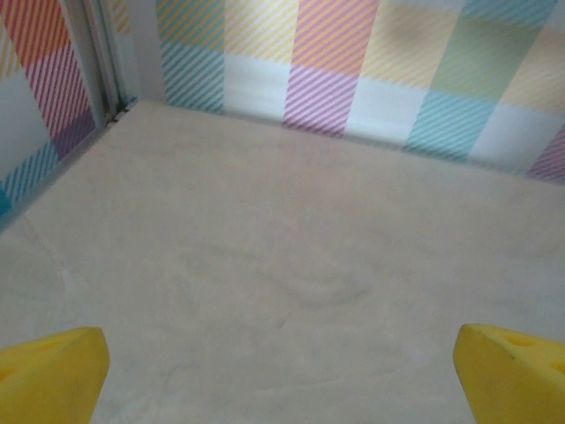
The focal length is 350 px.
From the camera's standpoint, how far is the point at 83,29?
42.4 cm

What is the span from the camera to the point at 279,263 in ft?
1.025

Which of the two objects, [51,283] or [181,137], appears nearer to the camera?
[51,283]

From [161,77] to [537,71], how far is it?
1.536 feet

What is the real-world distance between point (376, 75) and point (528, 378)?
0.421 metres

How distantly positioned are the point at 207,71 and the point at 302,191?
8.59 inches

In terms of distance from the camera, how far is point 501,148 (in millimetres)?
463

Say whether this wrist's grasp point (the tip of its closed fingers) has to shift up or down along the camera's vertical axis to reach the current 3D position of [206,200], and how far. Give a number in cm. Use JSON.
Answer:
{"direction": "up", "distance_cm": 4.8}

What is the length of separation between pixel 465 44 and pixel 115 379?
0.470 metres

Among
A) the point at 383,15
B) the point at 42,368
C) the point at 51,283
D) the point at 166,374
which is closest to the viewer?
the point at 42,368

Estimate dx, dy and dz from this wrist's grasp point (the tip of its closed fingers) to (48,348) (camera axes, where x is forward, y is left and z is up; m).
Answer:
(-0.016, 0.052, 0.005)

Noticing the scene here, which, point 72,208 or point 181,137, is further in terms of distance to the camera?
point 181,137

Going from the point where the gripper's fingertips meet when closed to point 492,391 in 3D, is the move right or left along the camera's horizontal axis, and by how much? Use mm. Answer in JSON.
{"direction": "right", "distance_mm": 49}

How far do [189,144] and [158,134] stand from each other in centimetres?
4.3

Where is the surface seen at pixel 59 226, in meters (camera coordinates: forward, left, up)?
(0.313, 0.199, -0.012)

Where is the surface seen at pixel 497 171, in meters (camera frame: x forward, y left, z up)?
(0.459, -0.294, 0.055)

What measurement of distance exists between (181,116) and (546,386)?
1.550 feet

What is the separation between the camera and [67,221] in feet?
1.048

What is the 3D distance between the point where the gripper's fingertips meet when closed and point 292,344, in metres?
0.180

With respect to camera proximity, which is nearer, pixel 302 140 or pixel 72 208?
pixel 72 208

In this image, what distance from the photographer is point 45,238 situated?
0.992ft

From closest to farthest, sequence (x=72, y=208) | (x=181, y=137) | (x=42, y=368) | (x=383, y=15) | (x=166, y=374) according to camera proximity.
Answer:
(x=42, y=368) → (x=166, y=374) → (x=72, y=208) → (x=383, y=15) → (x=181, y=137)

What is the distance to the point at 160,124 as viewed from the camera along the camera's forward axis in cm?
44.9

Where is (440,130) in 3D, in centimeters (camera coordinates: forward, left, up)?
(46.0, -21.8, 11.1)

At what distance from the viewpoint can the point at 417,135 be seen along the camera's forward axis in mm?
471

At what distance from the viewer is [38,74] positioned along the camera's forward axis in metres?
0.382

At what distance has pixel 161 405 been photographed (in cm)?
22.2
